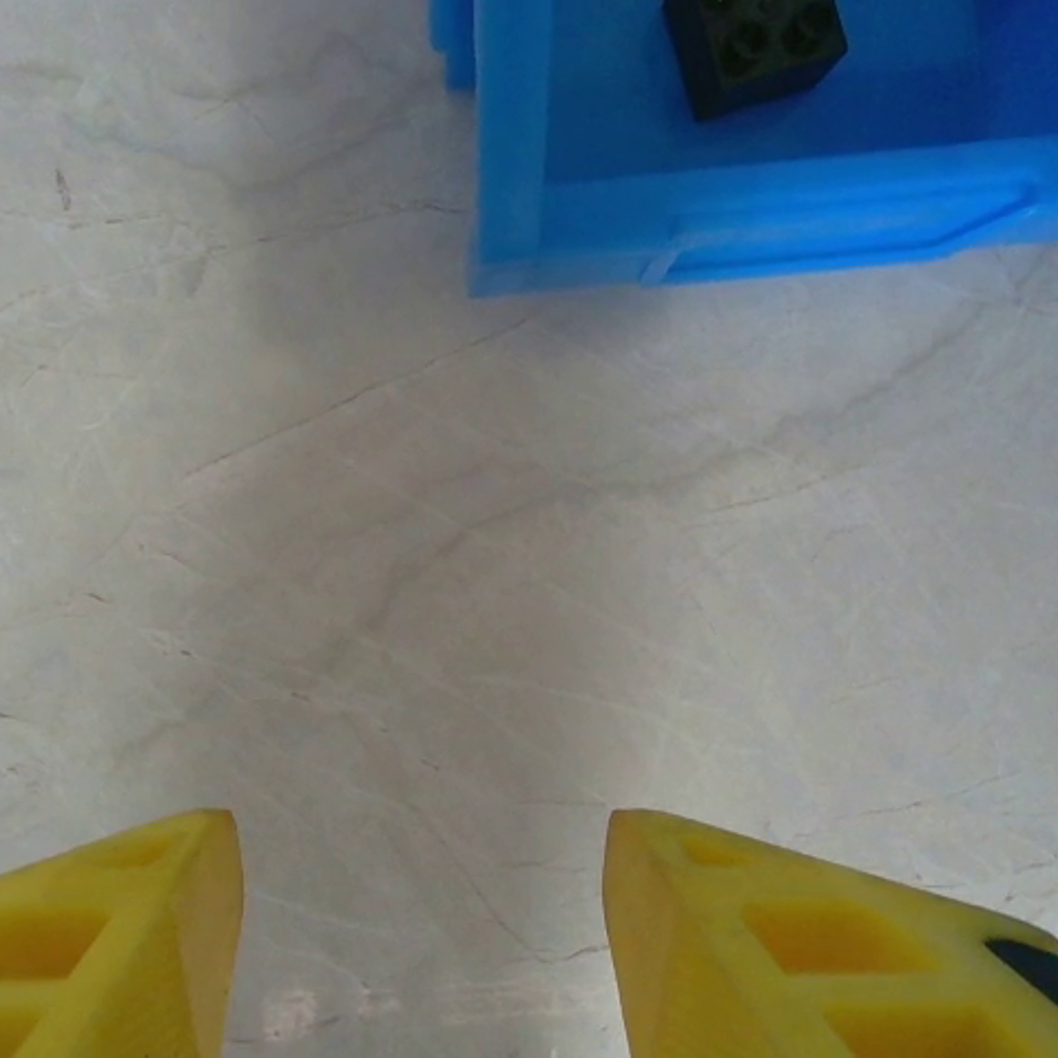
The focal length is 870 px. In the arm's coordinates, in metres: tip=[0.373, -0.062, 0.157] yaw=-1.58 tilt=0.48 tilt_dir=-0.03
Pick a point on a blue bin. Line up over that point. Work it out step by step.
Blue bin: pixel (970, 122)
Where the gripper would land: (411, 677)
Offset right in the picture ≈ 0.146 m
Offset up in the picture ≈ 0.143 m
Picture right, in the arm's axes = (cos(yaw), sin(yaw)) = (cos(-1.58), sin(-1.58)) = (-0.009, -1.000)
Picture up, in the arm's axes = (-sin(yaw), cos(yaw)) = (1.000, -0.009)
Move = offset right * picture right + offset up * picture up = 0.146 * (-0.009, -1.000) + 0.143 * (1.000, -0.009) = (0.142, -0.147) m
Goal = tip + move = (0.373, -0.062) + (0.142, -0.147) = (0.515, -0.209) m
Length of the move = sqrt(0.142^2 + (-0.147)^2) = 0.204 m
Already lined up (within 0.02 m)? 0.204 >= 0.02, so no
